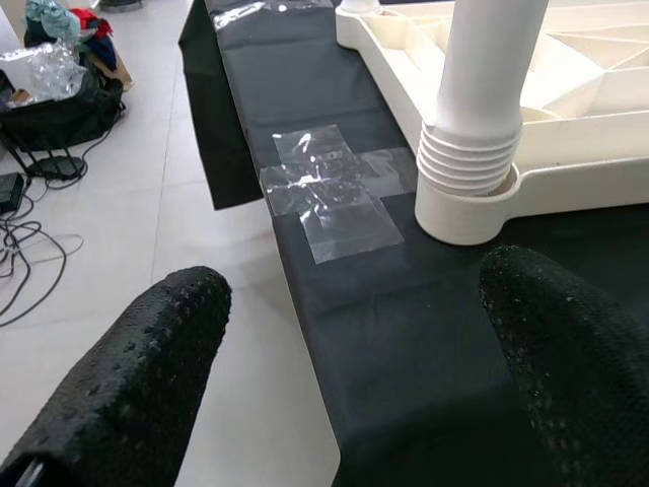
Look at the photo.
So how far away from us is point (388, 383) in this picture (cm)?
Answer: 18.3 centimeters
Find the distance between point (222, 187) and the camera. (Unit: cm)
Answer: 101.9 centimeters
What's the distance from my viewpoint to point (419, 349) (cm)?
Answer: 19.3 centimeters
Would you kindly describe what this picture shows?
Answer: The picture shows two black gripper fingers in front of a surface covered in black material and clear tape, on which a cream plastic frame with a white post rests, while cables and a dark bag-like object lie on the pale tiled floor to the left.
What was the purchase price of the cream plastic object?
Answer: The price of the cream plastic object cannot be determined from the photograph.
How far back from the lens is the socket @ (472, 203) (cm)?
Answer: 22.4 centimeters
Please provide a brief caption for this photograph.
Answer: Two dark, textured gripper fingers face a black-covered surface holding a cream plastic structure.
